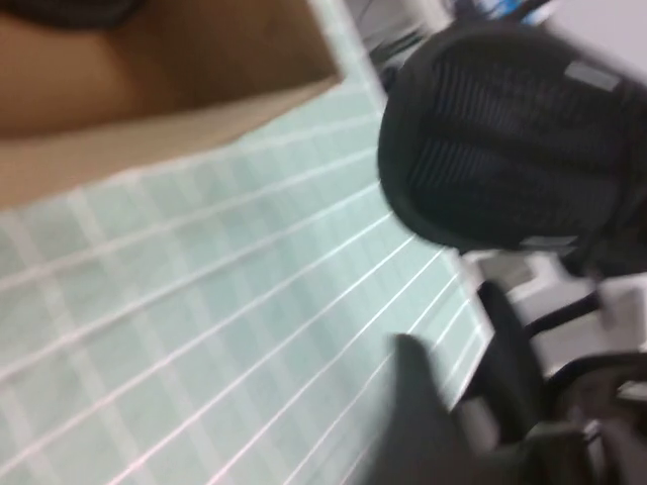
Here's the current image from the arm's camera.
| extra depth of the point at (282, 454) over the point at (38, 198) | 8 cm |
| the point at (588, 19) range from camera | 176 cm |
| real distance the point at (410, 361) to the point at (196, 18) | 38 cm |
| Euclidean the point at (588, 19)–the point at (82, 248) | 181 cm |
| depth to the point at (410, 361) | 11 cm |
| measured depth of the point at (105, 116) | 38 cm |
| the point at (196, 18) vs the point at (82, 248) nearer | the point at (82, 248) |
